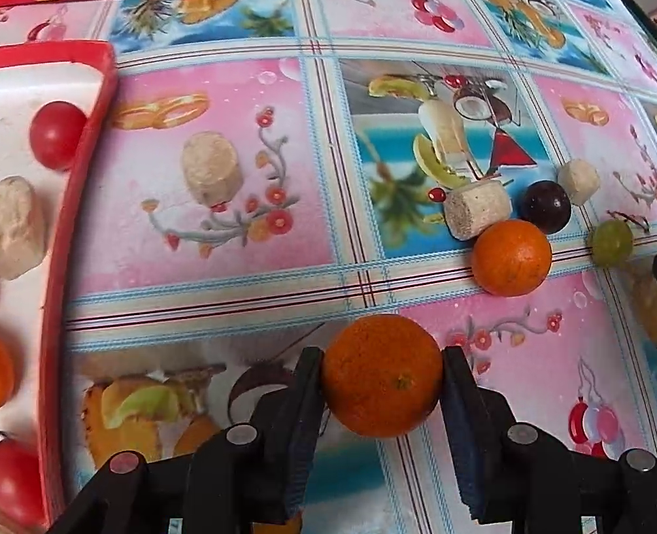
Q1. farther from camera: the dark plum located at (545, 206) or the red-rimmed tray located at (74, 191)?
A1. The dark plum.

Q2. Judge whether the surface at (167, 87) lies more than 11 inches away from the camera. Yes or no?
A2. No.

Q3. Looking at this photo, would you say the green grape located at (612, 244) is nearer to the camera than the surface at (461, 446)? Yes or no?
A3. No.

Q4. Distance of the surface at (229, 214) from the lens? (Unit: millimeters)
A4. 174 millimeters.

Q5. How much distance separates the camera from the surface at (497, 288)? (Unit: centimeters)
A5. 15.9 centimeters.

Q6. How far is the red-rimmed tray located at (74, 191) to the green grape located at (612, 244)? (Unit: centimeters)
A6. 26.7 centimeters.

